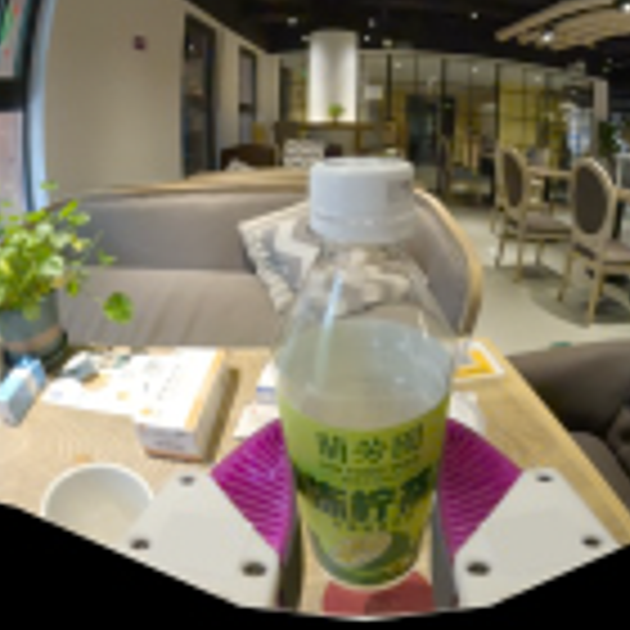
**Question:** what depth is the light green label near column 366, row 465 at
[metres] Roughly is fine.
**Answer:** 0.1m

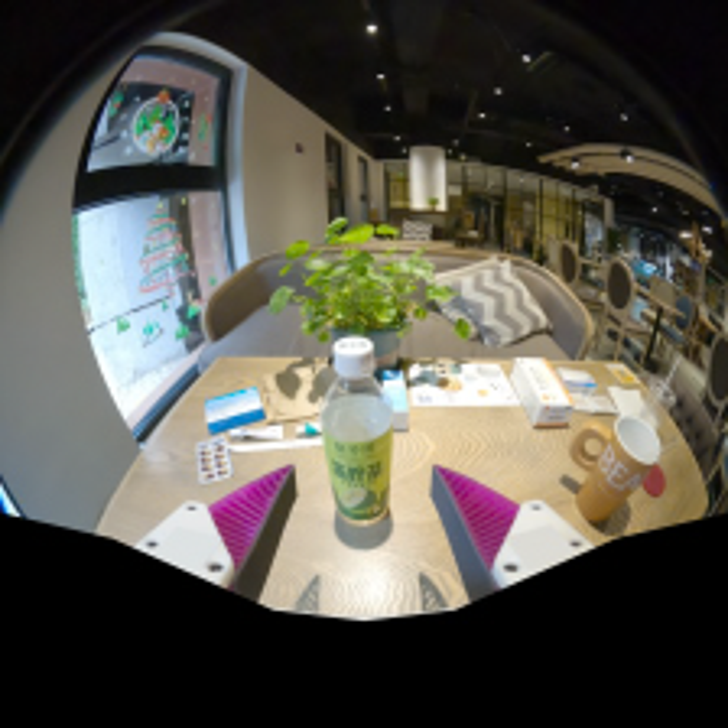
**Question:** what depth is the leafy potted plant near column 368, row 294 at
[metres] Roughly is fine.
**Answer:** 0.4m

